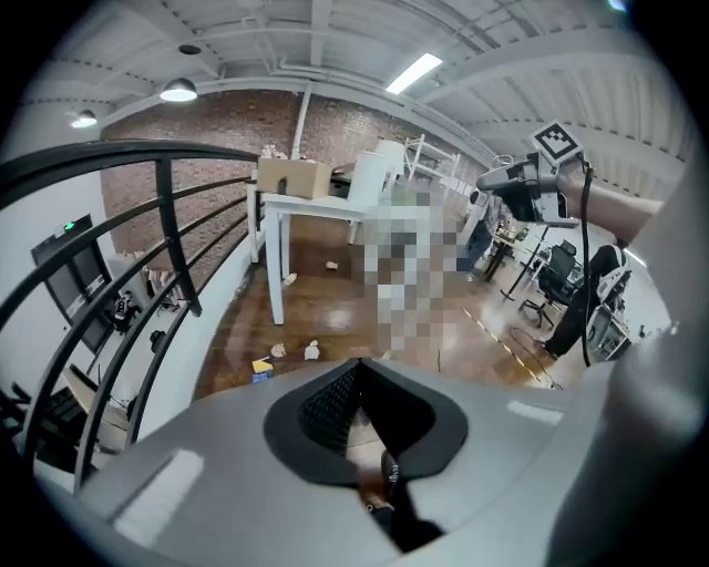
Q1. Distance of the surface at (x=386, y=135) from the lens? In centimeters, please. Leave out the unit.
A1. 274.5

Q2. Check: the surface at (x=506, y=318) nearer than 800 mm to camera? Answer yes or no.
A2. No

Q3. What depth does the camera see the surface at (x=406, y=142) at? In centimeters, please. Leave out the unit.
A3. 285.3

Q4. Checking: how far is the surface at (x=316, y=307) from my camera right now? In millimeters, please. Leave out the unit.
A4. 1192

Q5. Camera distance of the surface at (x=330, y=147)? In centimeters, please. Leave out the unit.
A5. 271.3

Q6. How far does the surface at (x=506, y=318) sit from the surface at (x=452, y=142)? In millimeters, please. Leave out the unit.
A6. 4006

